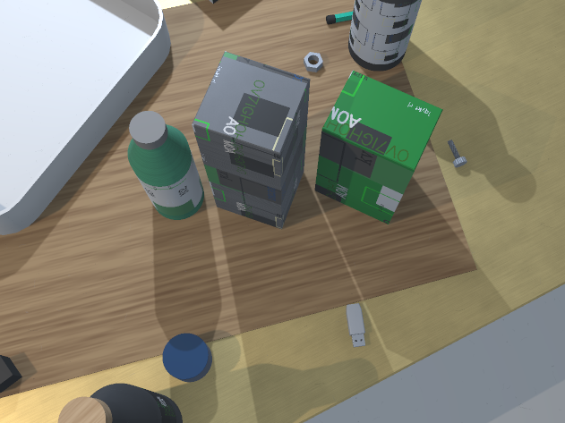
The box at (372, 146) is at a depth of 0.57 m.
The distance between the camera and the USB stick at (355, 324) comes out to 0.67 m.
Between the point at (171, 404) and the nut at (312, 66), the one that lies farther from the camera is the nut at (312, 66).
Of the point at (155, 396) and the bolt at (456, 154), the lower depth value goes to the point at (155, 396).
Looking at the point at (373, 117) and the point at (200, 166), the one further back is the point at (200, 166).
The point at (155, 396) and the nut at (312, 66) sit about 0.40 m from each other.
